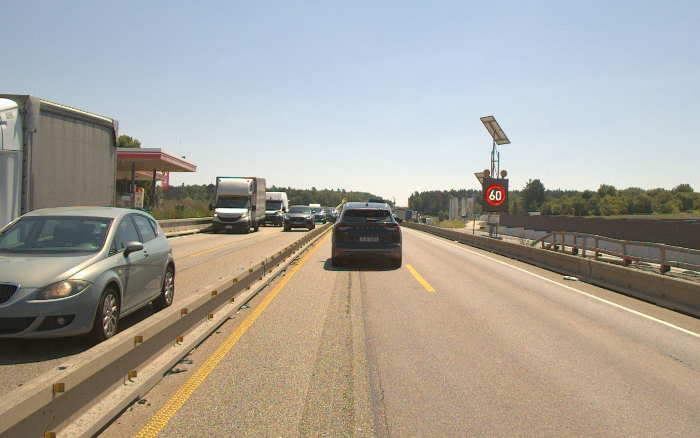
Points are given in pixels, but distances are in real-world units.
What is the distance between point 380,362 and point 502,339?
6.23 ft

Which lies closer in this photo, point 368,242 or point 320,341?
point 320,341

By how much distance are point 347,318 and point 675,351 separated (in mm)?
4118

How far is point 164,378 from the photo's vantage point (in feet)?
20.1

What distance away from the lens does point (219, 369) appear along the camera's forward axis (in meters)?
6.56

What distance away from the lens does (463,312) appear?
10.1 meters

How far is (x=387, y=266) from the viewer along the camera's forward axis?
17870mm

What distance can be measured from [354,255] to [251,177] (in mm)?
25684

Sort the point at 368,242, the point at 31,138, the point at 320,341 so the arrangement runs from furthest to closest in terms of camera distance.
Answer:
the point at 368,242, the point at 31,138, the point at 320,341

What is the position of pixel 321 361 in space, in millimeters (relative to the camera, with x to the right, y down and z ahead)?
(-284, 1348, 6919)

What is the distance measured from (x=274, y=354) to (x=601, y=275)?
973 centimetres

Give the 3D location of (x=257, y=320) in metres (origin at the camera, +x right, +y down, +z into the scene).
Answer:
(-1.24, 1.29, 9.34)

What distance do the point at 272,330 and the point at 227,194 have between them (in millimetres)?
32530

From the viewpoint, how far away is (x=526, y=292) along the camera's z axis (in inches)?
495

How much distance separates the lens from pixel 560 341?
799 centimetres

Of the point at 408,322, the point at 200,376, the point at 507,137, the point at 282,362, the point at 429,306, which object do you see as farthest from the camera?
the point at 507,137

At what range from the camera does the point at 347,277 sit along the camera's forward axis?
48.9ft

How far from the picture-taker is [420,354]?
7243 millimetres

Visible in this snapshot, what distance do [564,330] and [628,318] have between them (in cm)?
172

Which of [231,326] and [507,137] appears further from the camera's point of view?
[507,137]

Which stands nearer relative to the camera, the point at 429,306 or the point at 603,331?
the point at 603,331

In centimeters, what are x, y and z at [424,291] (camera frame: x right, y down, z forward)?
(135, 124, 1248)

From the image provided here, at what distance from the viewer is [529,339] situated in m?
7.90
